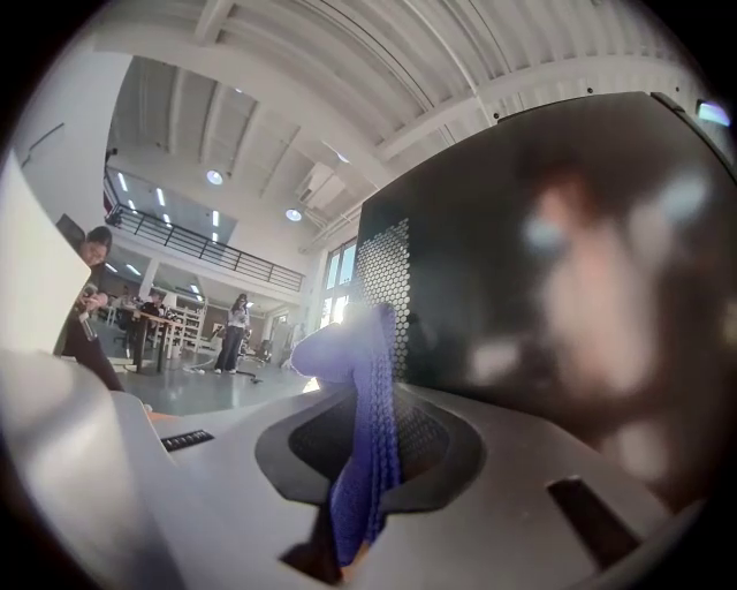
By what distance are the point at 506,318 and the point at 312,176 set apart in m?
5.582

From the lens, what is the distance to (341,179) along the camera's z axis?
447.3cm

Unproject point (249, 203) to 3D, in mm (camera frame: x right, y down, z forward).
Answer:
(-4617, -3495, 5159)

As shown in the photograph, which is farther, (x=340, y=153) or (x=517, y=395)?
(x=340, y=153)

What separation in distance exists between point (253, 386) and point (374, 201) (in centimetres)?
359.4

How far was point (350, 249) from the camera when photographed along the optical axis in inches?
236.66

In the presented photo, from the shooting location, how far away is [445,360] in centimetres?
8.6

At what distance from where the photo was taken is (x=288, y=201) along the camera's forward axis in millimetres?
5710

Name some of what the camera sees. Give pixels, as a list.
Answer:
- cloth [363, 438]
- fridge [553, 288]

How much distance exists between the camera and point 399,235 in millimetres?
134

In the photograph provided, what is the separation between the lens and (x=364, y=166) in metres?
1.418

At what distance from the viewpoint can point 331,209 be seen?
5.674m

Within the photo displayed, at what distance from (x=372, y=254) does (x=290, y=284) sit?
731.7cm

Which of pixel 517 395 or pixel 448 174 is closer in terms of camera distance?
pixel 517 395

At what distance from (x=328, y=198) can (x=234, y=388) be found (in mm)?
5461

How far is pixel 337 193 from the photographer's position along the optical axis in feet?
15.674

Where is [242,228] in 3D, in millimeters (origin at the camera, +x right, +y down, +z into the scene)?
(-4729, -2482, 5132)

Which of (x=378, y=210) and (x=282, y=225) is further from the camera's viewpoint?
(x=282, y=225)
